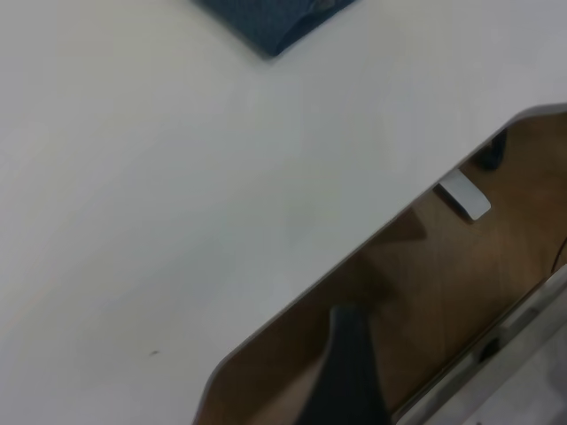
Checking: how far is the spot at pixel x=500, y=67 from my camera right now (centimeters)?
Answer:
Looking through the camera, the spot at pixel x=500, y=67 is about 51.4 cm away.
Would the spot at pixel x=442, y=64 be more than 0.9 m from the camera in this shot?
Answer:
no
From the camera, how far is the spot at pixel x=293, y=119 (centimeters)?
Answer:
The camera sees the spot at pixel x=293, y=119 at a depth of 47.6 cm.
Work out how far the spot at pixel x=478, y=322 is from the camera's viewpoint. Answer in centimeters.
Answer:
The distance between the lens and the spot at pixel x=478, y=322 is 127.8 cm.
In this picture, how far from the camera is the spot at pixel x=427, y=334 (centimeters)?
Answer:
In this image, the depth of the spot at pixel x=427, y=334 is roughly 126.0 cm.
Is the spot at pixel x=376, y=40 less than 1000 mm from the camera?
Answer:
yes
